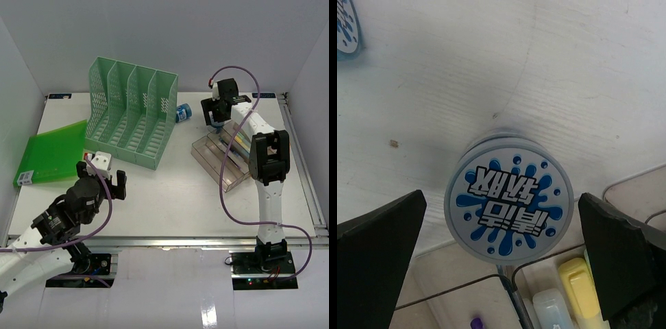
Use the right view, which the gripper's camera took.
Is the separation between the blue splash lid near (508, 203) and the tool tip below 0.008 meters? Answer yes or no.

no

